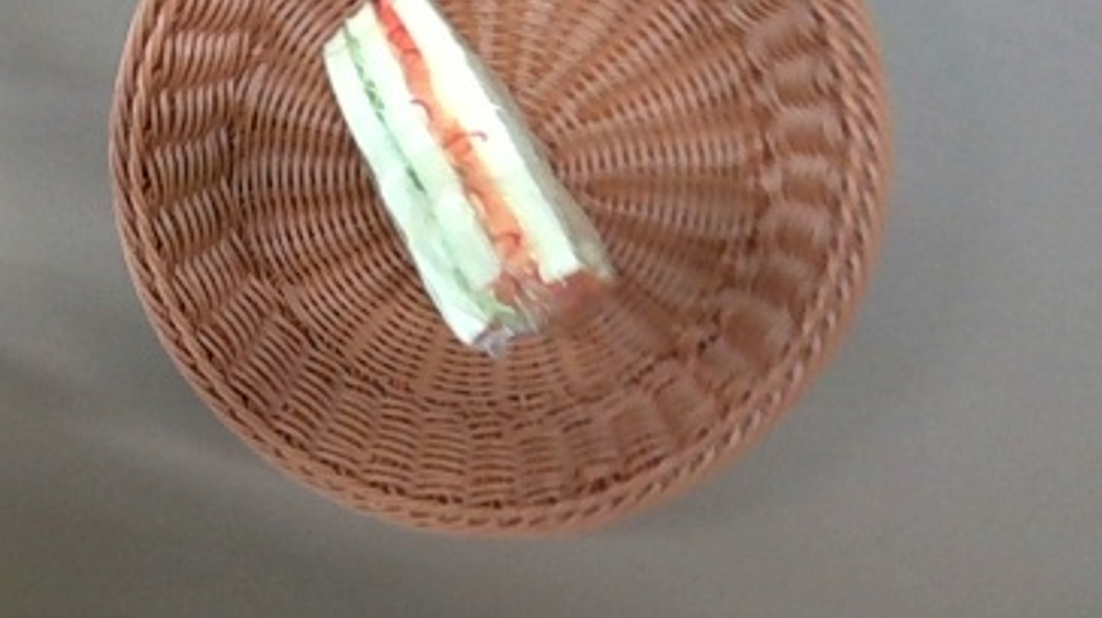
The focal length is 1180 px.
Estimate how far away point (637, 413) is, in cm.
49.9
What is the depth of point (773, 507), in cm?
53.7
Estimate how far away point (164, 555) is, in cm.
58.0
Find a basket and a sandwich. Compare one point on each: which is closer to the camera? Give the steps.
Basket: at (722, 86), depth ≈ 46.2 cm
Sandwich: at (461, 183), depth ≈ 39.9 cm
Depths: 39.9 < 46.2
Closer: sandwich
